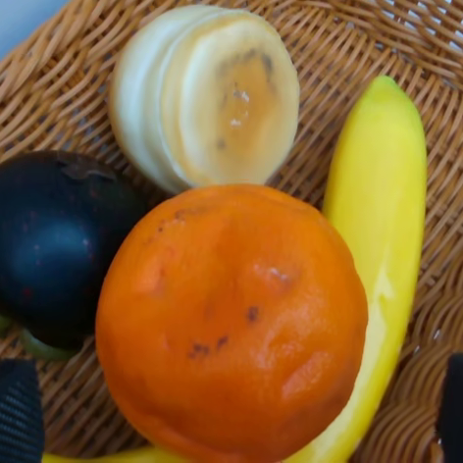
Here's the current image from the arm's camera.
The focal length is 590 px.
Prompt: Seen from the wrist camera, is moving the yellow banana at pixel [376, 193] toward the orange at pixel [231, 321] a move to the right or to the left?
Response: Left.

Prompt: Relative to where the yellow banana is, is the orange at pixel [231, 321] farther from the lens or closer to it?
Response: Closer.

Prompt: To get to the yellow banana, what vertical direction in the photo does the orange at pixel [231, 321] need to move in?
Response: Up.

